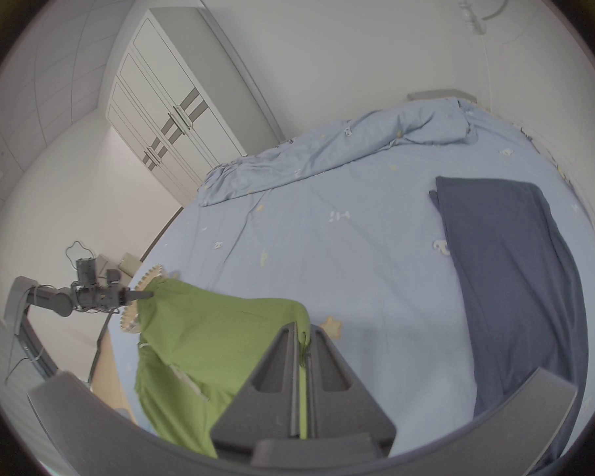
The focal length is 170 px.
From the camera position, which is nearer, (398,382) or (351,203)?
(398,382)

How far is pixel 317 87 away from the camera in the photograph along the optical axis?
108.0 cm

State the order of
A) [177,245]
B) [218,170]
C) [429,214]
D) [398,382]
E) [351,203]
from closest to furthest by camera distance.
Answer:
[398,382] → [429,214] → [351,203] → [177,245] → [218,170]

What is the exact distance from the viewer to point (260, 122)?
52.39 inches

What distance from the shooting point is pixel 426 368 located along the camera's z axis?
5.61 inches

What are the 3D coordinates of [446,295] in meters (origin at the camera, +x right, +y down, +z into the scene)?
(0.209, 0.079, 0.185)

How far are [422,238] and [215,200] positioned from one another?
89.8 centimetres

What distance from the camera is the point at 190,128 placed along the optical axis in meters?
1.112

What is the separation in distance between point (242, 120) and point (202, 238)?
1.061 metres

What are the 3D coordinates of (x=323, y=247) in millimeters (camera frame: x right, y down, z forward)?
(52, 20, 342)

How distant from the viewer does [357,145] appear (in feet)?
1.649

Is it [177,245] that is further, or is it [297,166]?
[177,245]

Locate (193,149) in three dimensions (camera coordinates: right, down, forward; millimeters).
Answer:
(-928, -793, 1286)

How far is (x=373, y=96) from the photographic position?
3.268 ft

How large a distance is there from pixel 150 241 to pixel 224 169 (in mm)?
2907

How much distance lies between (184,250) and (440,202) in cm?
86.5

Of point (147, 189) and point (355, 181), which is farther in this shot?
point (147, 189)

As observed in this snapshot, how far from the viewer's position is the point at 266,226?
1.584 feet

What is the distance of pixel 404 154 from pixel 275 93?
4.420ft

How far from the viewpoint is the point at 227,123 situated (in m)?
1.033

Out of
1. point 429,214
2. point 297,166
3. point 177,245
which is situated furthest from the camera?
point 177,245

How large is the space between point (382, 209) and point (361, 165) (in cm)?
21.7

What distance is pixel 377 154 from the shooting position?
0.492m
